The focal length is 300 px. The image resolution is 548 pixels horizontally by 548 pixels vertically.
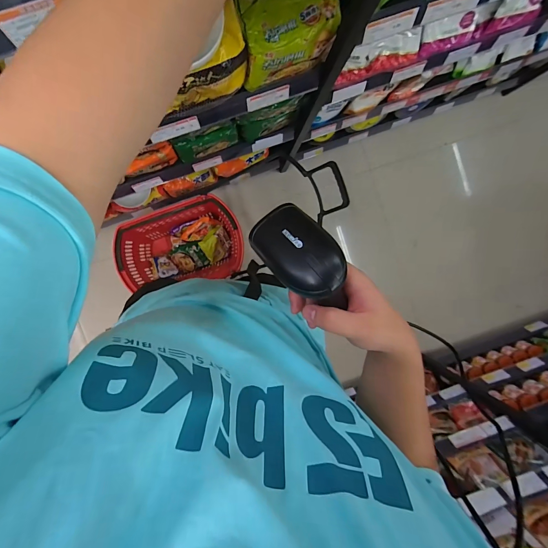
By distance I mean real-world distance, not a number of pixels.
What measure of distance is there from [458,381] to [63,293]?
1506 millimetres

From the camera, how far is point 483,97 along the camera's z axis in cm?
146.7

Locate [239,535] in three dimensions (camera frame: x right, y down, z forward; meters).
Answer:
(-0.019, 0.138, 0.167)

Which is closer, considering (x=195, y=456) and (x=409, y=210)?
(x=195, y=456)

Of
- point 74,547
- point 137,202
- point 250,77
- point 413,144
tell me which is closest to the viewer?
point 74,547

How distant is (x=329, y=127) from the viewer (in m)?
1.088

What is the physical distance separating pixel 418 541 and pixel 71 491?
22.2cm

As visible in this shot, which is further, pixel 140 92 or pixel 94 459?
pixel 140 92

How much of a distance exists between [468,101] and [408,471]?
1706 mm

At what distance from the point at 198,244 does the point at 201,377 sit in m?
1.101

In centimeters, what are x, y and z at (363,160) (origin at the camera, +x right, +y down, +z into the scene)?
(44.5, -57.7, 151.7)

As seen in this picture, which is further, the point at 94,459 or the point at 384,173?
the point at 384,173

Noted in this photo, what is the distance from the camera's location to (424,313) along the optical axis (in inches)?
61.91

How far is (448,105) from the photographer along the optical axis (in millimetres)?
1388

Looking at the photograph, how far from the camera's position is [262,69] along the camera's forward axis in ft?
1.852

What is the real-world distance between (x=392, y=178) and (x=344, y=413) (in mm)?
1451

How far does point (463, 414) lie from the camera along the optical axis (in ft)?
4.004

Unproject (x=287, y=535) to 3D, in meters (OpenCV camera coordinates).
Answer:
(0.007, 0.151, 0.184)

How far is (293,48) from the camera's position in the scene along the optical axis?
1.779 feet

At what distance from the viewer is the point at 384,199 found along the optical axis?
152.0cm

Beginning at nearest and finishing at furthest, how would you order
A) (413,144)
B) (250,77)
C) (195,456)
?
(195,456) < (250,77) < (413,144)

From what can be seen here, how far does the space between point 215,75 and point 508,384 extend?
1.426 metres

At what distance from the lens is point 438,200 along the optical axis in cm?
149.7
